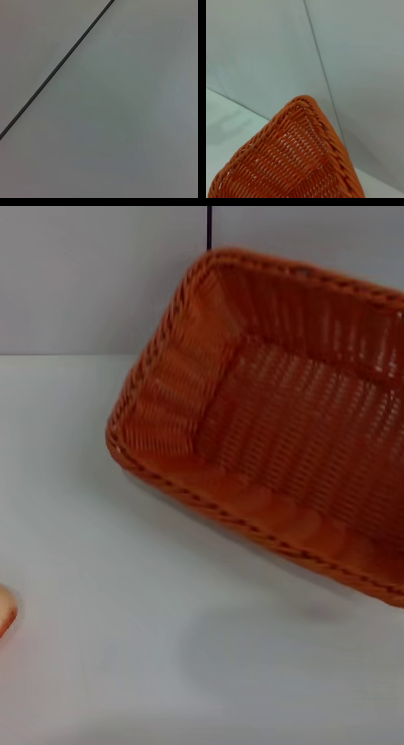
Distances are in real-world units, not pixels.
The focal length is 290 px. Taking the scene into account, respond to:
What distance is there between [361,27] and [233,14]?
0.771 feet

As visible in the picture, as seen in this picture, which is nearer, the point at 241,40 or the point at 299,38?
the point at 299,38

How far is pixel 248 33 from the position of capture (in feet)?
1.427

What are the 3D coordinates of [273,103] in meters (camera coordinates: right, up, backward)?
(-0.058, -0.008, -0.529)

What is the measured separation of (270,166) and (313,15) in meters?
0.216

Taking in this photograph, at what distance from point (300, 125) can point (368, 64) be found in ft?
0.491

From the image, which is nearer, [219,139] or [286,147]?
[286,147]

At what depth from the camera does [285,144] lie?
0.407 m

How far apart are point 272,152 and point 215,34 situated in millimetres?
259

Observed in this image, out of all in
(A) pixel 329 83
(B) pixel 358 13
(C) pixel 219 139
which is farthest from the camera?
(C) pixel 219 139

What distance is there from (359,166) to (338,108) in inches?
4.27

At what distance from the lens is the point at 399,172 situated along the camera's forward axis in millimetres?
367

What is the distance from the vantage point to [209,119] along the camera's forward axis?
66.3 cm

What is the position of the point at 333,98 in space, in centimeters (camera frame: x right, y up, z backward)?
(3.6, 0.0, -37.4)

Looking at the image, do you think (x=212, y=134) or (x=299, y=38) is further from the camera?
(x=212, y=134)

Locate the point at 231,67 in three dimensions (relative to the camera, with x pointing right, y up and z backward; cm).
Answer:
(-14.4, 6.2, -57.1)

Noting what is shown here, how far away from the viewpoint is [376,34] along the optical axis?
26.1cm

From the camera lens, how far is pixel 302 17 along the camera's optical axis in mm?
320

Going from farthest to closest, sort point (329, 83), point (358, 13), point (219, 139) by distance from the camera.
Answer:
point (219, 139) > point (329, 83) > point (358, 13)

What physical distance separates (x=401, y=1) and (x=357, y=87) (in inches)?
4.57

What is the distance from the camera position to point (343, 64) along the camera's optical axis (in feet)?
1.039

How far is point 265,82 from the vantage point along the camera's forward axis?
49.7cm

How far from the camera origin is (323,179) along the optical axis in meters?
0.395
